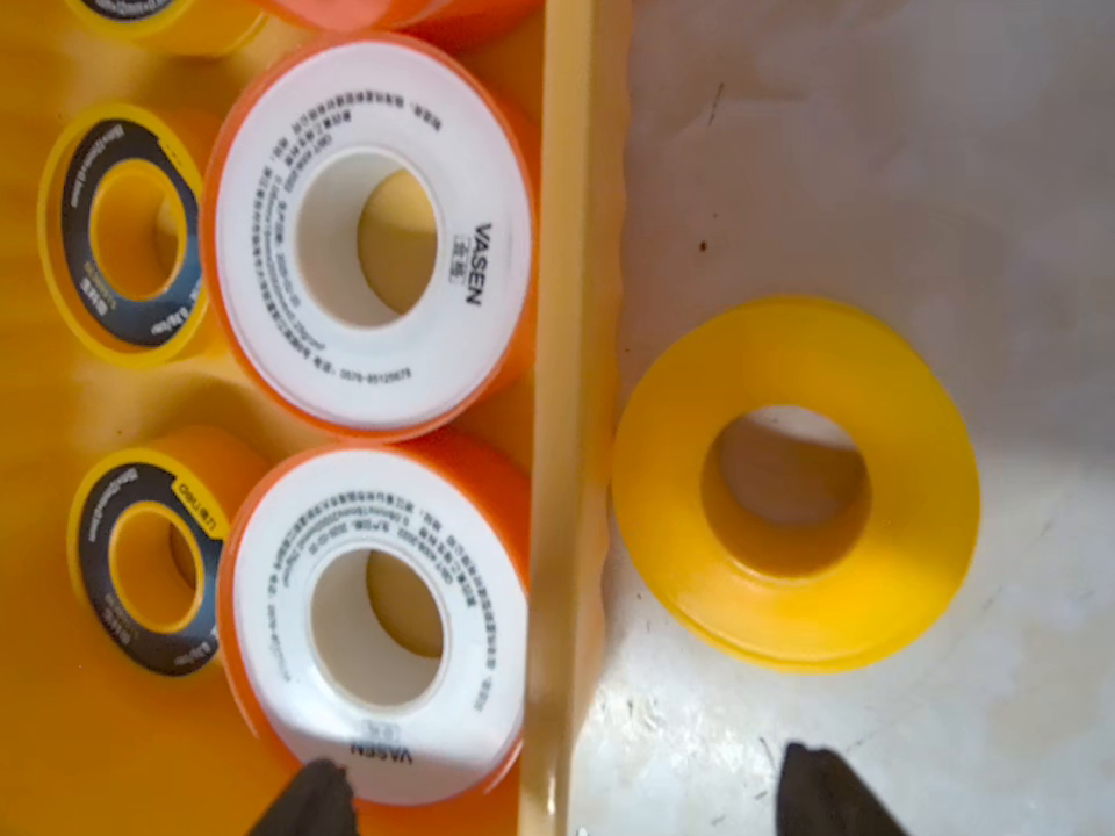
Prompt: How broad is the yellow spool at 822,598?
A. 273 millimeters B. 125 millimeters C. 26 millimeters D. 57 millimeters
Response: D

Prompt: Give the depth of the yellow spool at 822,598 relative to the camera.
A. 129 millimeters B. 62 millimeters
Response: A

